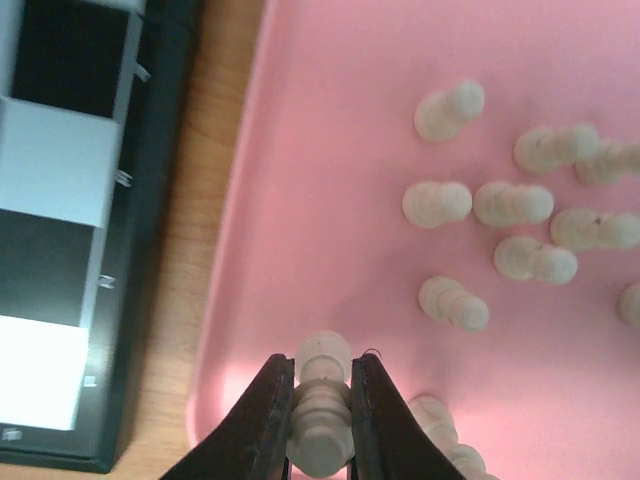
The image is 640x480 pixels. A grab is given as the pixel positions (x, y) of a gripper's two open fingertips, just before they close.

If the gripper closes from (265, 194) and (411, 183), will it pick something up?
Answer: No

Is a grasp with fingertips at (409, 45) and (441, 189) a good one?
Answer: No

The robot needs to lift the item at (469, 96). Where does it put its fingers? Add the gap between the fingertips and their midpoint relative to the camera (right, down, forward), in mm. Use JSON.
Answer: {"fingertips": [[392, 123], [483, 110]], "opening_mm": 32, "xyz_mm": [39, -41, 130]}

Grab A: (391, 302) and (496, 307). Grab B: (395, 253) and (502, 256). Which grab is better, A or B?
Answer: A

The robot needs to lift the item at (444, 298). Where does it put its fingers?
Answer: [[419, 344], [472, 252]]

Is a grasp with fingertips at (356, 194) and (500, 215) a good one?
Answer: No

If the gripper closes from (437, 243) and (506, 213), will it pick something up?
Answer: No

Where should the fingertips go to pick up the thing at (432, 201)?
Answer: [[429, 151], [429, 257]]

